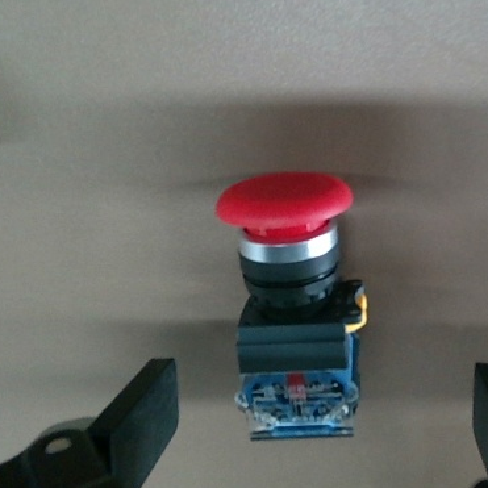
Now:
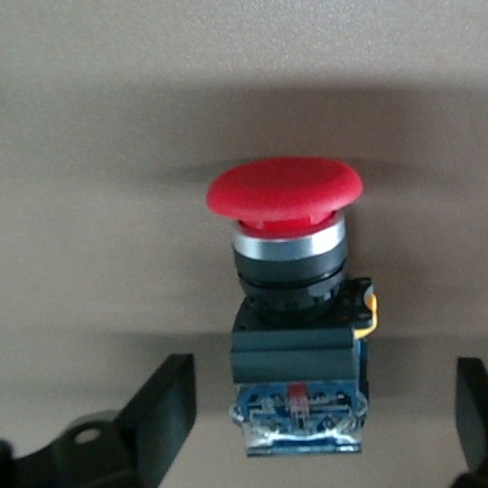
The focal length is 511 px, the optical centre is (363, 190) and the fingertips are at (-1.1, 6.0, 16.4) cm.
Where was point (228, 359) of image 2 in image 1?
[234, 351]
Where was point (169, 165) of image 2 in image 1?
[181, 179]
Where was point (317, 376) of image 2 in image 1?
[312, 366]
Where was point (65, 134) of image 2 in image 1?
[88, 153]
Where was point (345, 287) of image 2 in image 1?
[338, 288]
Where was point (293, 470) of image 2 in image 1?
[294, 452]
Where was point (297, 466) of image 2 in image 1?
[297, 448]
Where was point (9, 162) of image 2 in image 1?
[38, 177]
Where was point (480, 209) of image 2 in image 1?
[460, 218]
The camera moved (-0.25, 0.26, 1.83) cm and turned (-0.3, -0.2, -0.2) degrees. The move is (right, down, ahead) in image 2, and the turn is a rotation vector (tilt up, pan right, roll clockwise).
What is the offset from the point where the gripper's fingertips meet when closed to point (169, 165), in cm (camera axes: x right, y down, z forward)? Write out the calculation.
Same point in image 1: (181, 179)
Lens distortion: small
Without the rotation = (181, 179) rotated by (0.3, 0.2, 0.2) degrees = (183, 176)
Parallax in x = 183 - 169 = 14 px
Pixels from centre = 183 - 363 = -180 px
Depth = (focal length * move right - pixels from centre * move ahead) / parallax = (511 * (-0.25) - (-180) * 1.83) / 14 = (-127.75 - (-329.4)) / 14 = 201.65 / 14 = 14.4 cm
Right of the camera = (x - centre x) * depth / focal length = (169 - 363) * 14.4 / 511 = -5.5 cm
Down from the camera = (y - centre y) * depth / focal length = (165 - 190) * 14.4 / 511 = -0.7 cm
From the fingertips = (right, down, depth) - fingertips = (-5.5, -0.7, 14.4) - (-1.1, 6.0, 16.4) = (-4.4, -6.7, -2.0) cm
Between the fingers? no
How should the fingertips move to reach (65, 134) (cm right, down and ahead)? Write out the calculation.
Same point in image 1: (88, 153)
Lens distortion: small
Without the rotation = (88, 153) rotated by (0.3, 0.2, 0.2) degrees = (90, 149)
Parallax in x = 90 - 65 = 25 px
Pixels from centre = 90 - 363 = -273 px
Depth = (focal length * move right - pixels from centre * move ahead) / parallax = (511 * (-0.25) - (-273) * 1.83) / 25 = (-127.75 - (-499.59)) / 25 = 371.84 / 25 = 14.9 cm
Right of the camera = (x - centre x) * depth / focal length = (65 - 363) * 14.9 / 511 = -8.7 cm
Down from the camera = (y - centre y) * depth / focal length = (134 - 190) * 14.9 / 511 = -1.6 cm
From the fingertips = (right, down, depth) - fingertips = (-8.7, -1.6, 14.9) - (-1.1, 6.0, 16.4) = (-7.6, -7.6, -1.5) cm
Between the fingers? no
